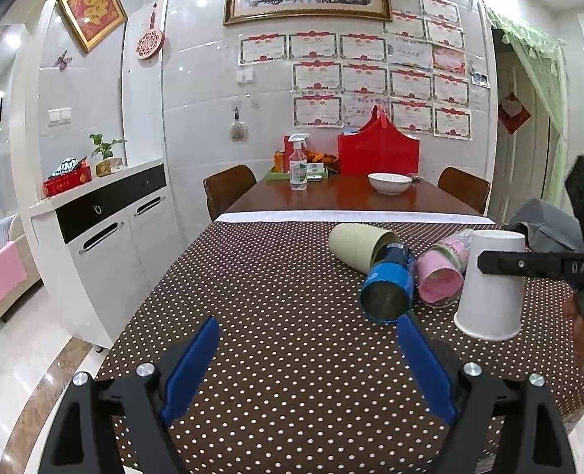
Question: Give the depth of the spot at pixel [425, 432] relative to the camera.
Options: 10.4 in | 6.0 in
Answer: 6.0 in

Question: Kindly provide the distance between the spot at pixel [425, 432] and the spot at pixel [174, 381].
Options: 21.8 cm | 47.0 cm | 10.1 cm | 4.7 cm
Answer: 21.8 cm

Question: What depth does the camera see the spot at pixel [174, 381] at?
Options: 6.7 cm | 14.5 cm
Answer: 6.7 cm

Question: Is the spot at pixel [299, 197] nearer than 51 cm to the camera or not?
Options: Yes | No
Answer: No

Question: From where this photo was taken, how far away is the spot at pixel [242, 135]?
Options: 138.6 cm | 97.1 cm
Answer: 138.6 cm

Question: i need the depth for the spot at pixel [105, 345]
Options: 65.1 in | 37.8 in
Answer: 37.8 in

